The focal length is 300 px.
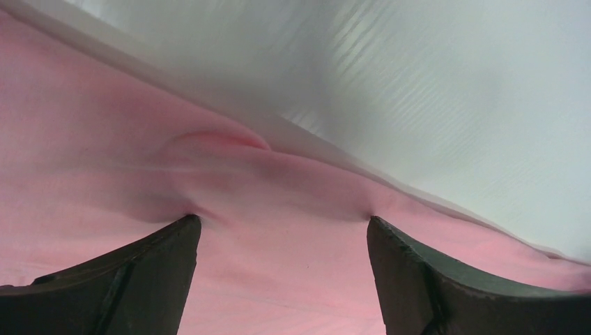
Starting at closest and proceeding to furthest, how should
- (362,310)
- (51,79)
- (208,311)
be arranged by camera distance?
(51,79) → (208,311) → (362,310)

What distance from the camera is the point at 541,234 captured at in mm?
228

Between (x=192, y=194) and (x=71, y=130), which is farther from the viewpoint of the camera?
(x=192, y=194)

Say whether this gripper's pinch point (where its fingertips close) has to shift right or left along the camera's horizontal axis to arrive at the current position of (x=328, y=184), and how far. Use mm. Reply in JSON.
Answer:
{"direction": "right", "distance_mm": 22}

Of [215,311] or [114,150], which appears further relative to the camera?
[215,311]

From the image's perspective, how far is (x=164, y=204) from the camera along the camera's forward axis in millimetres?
135

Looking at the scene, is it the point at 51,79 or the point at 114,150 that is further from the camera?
the point at 114,150

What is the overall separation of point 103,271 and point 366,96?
10.3 centimetres

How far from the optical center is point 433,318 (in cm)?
7.6

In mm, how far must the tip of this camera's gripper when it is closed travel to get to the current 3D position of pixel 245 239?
25

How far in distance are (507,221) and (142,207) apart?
226mm

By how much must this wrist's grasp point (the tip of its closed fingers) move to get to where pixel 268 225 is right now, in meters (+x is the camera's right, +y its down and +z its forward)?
(-0.008, 0.004, 0.005)

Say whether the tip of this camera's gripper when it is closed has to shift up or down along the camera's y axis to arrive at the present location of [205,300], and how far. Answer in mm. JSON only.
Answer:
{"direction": "down", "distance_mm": 58}

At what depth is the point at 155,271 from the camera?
98mm

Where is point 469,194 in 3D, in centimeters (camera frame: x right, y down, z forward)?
(10.0, 1.4, 17.6)

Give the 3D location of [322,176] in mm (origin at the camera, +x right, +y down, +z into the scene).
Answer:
(10, 3, 140)

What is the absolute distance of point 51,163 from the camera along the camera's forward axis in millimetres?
112

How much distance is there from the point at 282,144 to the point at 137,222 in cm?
7.7

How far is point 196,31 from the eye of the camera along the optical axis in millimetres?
91

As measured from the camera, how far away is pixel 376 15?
0.320 feet

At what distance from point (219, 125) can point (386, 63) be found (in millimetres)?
66

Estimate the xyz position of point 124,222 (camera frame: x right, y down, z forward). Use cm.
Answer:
(-8.0, 2.4, 13.6)

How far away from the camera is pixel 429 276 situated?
3.10 inches

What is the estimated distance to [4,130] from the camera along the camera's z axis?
0.101 meters

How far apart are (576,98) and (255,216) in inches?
6.40

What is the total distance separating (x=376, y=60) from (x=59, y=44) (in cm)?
10.1

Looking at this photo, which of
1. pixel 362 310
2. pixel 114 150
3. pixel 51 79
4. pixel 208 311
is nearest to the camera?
pixel 51 79
